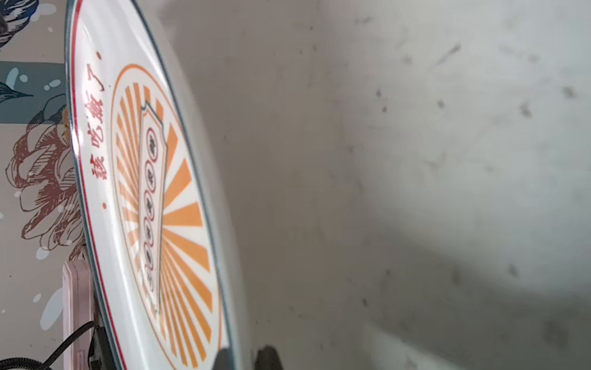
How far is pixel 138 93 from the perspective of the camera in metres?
0.125

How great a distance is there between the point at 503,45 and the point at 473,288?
1.53 inches

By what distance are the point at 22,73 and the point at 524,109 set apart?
0.643 meters

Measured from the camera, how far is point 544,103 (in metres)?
0.062

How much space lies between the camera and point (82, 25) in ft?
0.461

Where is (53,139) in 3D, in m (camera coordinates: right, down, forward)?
(-0.371, -0.065, 0.561)

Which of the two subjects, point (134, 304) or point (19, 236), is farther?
point (19, 236)

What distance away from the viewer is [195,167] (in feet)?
0.224

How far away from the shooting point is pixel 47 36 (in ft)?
1.728

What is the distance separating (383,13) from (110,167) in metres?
0.148

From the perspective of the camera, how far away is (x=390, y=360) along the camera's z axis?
95 millimetres

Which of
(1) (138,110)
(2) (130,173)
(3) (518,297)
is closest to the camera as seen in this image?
(3) (518,297)

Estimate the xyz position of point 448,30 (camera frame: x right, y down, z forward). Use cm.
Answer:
(2.7, -2.6, 7.2)

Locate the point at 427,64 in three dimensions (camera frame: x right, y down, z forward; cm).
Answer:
(2.4, -2.1, 7.6)

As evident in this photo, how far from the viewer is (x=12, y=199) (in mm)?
547

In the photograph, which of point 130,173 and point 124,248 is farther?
point 124,248

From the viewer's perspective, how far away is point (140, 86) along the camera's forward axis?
12.2cm

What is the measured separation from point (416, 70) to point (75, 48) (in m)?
0.147

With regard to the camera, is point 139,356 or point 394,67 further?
point 139,356

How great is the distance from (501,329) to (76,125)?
19.8cm

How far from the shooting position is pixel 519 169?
0.217ft

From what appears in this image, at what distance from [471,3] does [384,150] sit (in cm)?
3.1

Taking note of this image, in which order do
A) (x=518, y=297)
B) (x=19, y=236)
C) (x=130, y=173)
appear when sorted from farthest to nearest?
1. (x=19, y=236)
2. (x=130, y=173)
3. (x=518, y=297)
